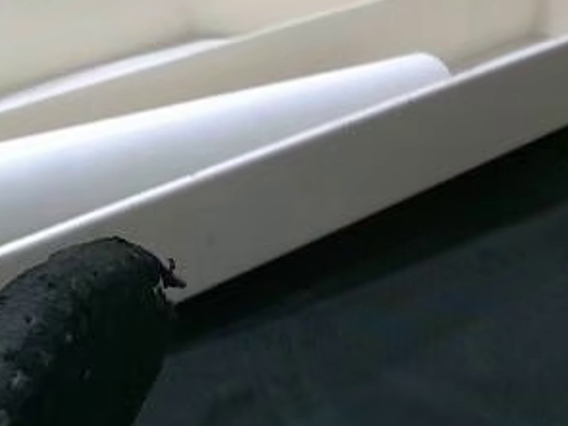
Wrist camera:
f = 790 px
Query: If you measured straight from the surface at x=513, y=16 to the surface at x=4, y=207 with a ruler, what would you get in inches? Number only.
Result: 7.4
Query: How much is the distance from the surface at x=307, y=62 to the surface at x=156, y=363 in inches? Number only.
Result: 6.0
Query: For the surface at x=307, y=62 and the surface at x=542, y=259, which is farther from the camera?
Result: surface at x=307, y=62
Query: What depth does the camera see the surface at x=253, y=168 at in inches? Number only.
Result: 6.9
